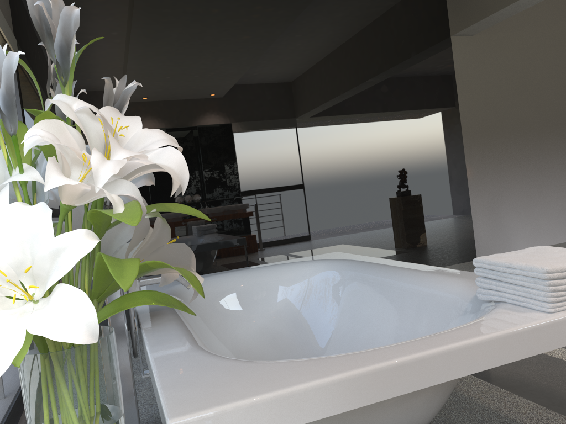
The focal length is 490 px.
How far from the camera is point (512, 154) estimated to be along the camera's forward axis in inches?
207

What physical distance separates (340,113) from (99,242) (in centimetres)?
400

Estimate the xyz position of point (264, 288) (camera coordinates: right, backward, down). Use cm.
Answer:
(-11, -286, 48)

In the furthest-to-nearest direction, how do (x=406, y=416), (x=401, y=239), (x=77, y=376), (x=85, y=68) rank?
(x=401, y=239), (x=85, y=68), (x=406, y=416), (x=77, y=376)

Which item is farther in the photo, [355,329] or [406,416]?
[355,329]

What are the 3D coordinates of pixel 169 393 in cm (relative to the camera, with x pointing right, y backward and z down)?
(-26, -111, 42)

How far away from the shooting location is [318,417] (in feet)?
3.52

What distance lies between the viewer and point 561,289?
4.42 ft

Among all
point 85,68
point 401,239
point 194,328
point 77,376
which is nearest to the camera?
point 77,376

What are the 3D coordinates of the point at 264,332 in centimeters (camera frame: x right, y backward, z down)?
(-10, -276, 71)

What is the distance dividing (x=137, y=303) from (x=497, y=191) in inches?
201

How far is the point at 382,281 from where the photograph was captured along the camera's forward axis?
236 cm

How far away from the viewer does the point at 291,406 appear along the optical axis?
105 centimetres

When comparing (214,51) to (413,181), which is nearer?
(214,51)

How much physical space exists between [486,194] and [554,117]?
1.29 meters

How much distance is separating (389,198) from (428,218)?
48 cm

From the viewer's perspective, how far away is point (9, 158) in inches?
26.8

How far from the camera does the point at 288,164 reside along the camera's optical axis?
4.39 metres

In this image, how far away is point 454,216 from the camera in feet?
16.3

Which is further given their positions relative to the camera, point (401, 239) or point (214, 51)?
point (401, 239)

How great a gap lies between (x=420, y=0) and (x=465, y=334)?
4.45 metres

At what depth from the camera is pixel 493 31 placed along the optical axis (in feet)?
17.0

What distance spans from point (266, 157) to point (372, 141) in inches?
42.2
